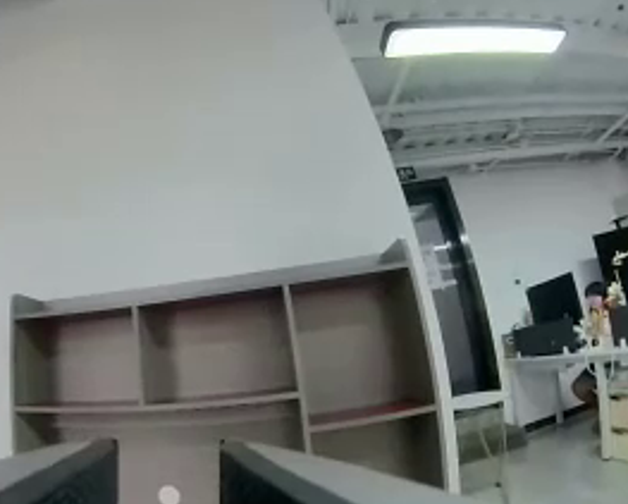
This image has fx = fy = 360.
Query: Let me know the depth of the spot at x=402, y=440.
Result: It's about 78.8 cm away.
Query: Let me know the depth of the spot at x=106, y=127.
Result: It's about 91.2 cm away.
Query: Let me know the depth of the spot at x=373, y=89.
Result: It's about 259.7 cm away.
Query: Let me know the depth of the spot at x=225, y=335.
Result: It's about 80.1 cm away.
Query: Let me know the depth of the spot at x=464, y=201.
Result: It's about 396.3 cm away.
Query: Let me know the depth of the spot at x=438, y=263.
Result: It's about 383.1 cm away.
